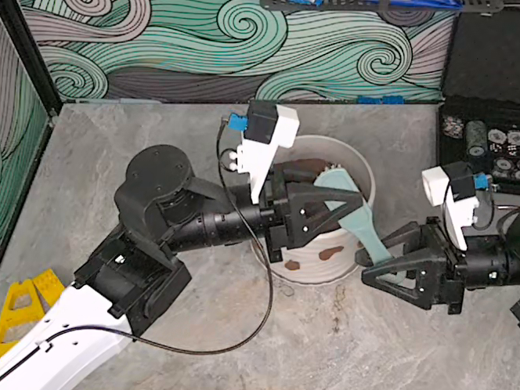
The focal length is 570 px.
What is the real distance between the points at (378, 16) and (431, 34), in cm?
12.4
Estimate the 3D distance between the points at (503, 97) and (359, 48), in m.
0.312
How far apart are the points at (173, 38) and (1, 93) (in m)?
0.338
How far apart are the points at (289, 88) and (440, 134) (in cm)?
33.8
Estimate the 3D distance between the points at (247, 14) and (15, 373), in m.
0.809
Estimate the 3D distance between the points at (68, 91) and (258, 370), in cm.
74.8
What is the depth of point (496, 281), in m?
0.618
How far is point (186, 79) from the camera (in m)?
1.219
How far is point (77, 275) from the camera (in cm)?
51.1
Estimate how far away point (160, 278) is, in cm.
51.4
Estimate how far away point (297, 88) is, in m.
1.249
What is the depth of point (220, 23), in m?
1.136
